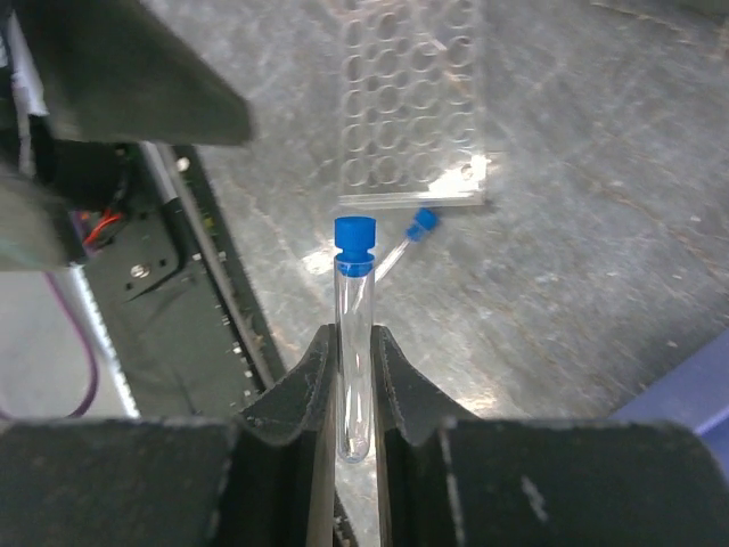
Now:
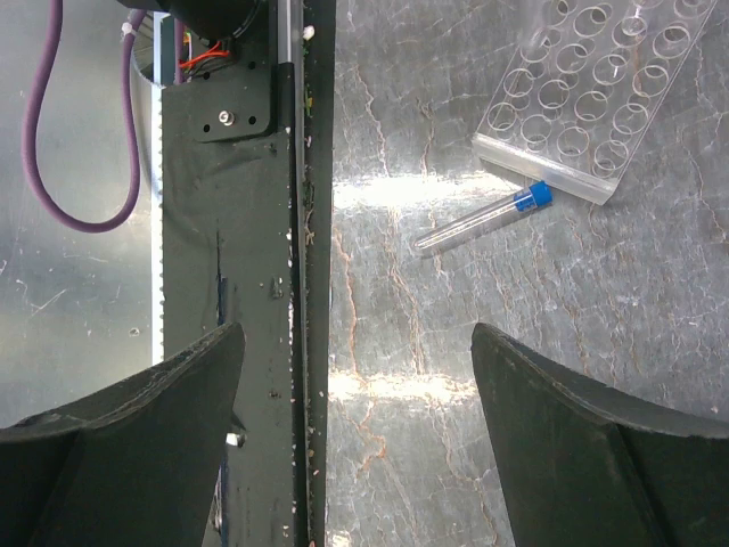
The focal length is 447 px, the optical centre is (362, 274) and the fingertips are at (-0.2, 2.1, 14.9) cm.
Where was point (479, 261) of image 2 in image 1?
[405, 300]
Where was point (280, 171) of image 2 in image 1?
[206, 295]
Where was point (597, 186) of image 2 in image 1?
[467, 191]
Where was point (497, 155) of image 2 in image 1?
[371, 205]
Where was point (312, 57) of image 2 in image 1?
[194, 184]
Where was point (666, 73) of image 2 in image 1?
[470, 76]
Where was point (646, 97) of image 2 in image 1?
[462, 103]
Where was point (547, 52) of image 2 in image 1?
[366, 102]
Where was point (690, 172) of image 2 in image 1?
[540, 143]
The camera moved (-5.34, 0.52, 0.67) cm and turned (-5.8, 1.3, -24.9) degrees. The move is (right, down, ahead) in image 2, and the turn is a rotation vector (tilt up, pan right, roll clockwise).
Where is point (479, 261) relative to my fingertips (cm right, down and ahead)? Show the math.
Same point in image 1: (405, 300)
Lens distortion: small
Without the rotation = (405, 300) rotated by (5.8, -1.3, 24.9) degrees = (390, 270)
Parallax in x = 390 − 479 = -89 px
Pixels from centre = 390 − 362 = 28 px
Depth = (focal length × move right − pixels from centre × move ahead) ÷ parallax = (447 × (-5.34) − 28 × 0.67) ÷ (-89) = (-2386.98 − 18.76) ÷ (-89) = -2405.74 ÷ (-89) = 27.0 cm
Right of the camera = (x − centre x) × depth ÷ focal length = (479 − 362) × 27.0 ÷ 447 = 7.1 cm
Down from the camera = (y − centre y) × depth ÷ focal length = (261 − 274) × 27.0 ÷ 447 = -0.8 cm
Offset = (right, down, depth) − fingertips = (7.1, -0.8, 27.0) − (-0.2, 2.1, 14.9) = (7.3, -2.9, 12.1) cm
Between the fingers? no
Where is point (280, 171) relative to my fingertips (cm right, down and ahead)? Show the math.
Same point in image 1: (206, 295)
Lens distortion: small
Without the rotation = (206, 295) rotated by (5.8, -1.3, 24.9) degrees = (209, 180)
Parallax in x = 209 − 280 = -71 px
Pixels from centre = 209 − 362 = -153 px
Depth = (focal length × move right − pixels from centre × move ahead) ÷ parallax = (447 × (-5.34) − (-153) × 0.67) ÷ (-71) = (-2386.98 − (-102.51)) ÷ (-71) = -2284.47 ÷ (-71) = 32.2 cm
Right of the camera = (x − centre x) × depth ÷ focal length = (280 − 362) × 32.2 ÷ 447 = -5.9 cm
Down from the camera = (y − centre y) × depth ÷ focal length = (171 − 274) × 32.2 ÷ 447 = -7.4 cm
Offset = (right, down, depth) − fingertips = (-5.9, -7.4, 32.2) − (-0.2, 2.1, 14.9) = (-5.7, -9.5, 17.3) cm
Between the fingers? no
